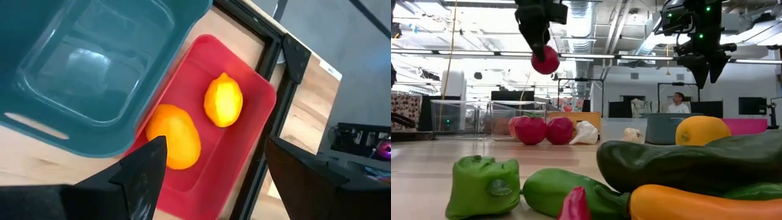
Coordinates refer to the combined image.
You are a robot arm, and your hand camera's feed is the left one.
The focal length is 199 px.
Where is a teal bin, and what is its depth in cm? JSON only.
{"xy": [92, 61], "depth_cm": 22.7}
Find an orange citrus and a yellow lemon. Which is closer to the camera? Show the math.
Orange citrus: at (174, 135), depth ≈ 21.6 cm
Yellow lemon: at (223, 101), depth ≈ 25.0 cm
Depths: 21.6 < 25.0
Answer: orange citrus
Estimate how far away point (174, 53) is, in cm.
21.4
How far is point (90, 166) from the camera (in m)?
0.233
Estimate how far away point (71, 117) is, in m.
0.219
